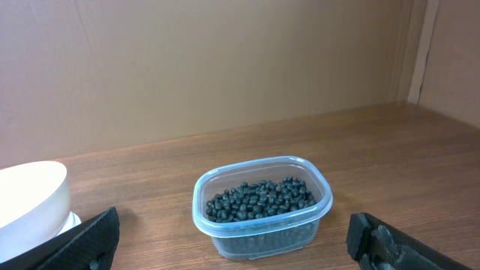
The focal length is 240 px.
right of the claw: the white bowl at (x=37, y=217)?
no

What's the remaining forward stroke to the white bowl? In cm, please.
13 centimetres

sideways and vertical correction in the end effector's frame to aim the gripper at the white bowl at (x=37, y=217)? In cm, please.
left: 23 centimetres, down: 13 centimetres

